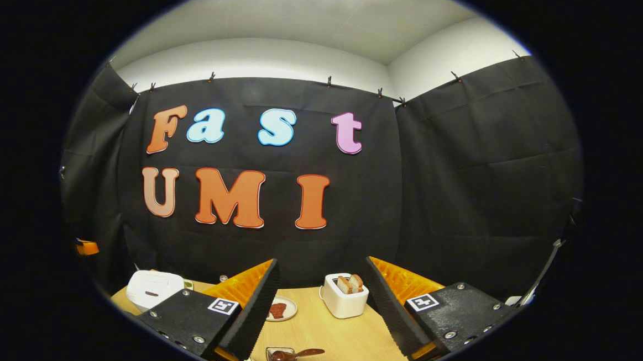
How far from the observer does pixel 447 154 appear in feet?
2.54

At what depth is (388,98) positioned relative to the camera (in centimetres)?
108.8

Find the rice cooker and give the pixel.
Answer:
[152, 289]

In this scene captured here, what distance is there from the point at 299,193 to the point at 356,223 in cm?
33.3

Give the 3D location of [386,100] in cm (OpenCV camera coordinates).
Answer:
(45.5, -63.6, 107.8)

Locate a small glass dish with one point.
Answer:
(282,357)

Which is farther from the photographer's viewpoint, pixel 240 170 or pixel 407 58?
pixel 407 58

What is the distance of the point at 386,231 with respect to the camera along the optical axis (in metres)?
0.91

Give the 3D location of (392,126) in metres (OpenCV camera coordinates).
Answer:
(0.463, -0.402, 1.044)

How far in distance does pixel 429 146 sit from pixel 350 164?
0.50 m

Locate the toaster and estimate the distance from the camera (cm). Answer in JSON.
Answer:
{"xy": [344, 298], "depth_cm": 45.9}

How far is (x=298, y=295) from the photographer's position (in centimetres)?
66.9

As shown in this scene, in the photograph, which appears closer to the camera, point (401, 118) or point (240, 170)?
point (240, 170)

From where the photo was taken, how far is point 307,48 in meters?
1.35

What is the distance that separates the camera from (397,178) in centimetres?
98.5

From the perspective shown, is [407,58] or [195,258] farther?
[407,58]

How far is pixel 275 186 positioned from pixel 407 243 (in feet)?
2.61

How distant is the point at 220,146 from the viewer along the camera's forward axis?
741mm

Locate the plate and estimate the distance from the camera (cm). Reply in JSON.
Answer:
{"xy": [291, 309], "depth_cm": 52.1}

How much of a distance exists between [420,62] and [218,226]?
228.8 cm

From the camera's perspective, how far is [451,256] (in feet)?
1.99
